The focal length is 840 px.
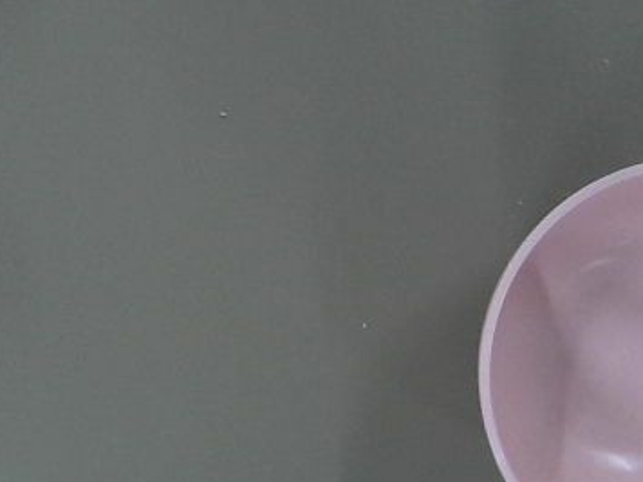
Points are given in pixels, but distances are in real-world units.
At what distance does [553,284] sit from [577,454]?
62 mm

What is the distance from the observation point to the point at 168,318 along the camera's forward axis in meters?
0.305

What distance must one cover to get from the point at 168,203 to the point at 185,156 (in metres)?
0.018

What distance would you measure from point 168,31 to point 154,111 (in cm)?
3.0

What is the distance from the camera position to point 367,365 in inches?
12.16

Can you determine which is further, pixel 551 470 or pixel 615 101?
pixel 615 101

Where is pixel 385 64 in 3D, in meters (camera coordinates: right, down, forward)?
(0.024, -0.066, 0.312)

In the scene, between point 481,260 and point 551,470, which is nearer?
point 551,470

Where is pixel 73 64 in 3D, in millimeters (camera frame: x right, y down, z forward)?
(-90, -64, 306)

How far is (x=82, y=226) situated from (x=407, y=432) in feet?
0.461

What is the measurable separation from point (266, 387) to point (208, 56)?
4.84 inches

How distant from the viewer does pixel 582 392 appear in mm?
307

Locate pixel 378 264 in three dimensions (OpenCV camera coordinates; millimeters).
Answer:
(21, 9, 310)

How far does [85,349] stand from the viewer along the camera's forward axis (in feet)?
0.996

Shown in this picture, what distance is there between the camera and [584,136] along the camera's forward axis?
1.035 feet

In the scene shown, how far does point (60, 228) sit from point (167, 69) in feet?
0.228

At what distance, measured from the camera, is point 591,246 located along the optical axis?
0.992 ft

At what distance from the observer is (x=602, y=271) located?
1.010 feet

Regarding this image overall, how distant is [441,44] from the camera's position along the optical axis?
313 millimetres

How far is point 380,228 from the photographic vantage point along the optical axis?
0.311 metres
